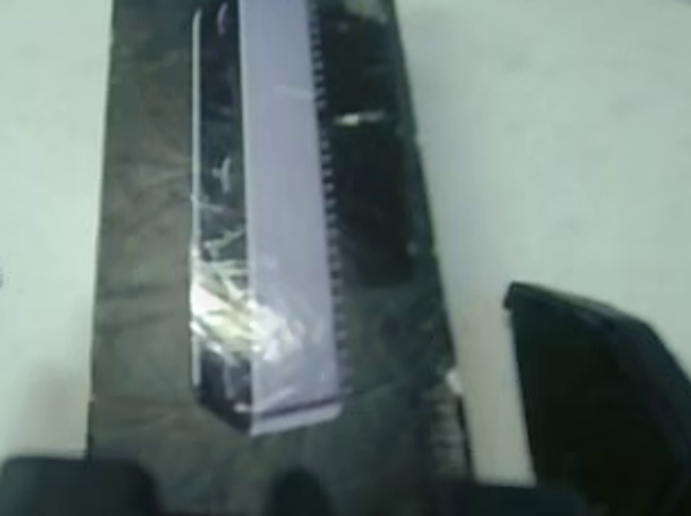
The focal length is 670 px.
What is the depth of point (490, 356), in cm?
12.5
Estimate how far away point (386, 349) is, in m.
0.095
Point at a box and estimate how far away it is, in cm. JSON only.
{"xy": [270, 331], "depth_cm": 9.8}
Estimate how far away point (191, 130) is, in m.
0.116
